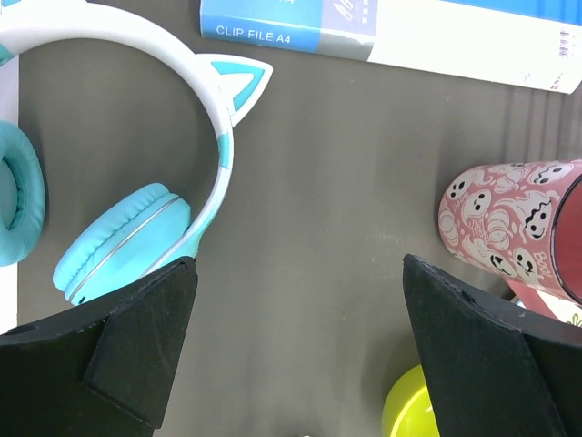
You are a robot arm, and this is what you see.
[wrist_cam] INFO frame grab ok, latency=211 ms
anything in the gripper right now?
no, it's empty

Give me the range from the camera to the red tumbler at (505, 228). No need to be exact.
Around 222 millimetres.

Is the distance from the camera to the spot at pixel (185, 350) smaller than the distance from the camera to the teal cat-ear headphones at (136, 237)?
No.

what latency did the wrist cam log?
211 ms

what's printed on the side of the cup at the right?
white ghost-like faces

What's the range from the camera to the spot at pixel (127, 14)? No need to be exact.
Around 223 millimetres.

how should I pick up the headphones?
Grip the headband gently and avoid squeezing the padded ear cups or pulling on the ears.

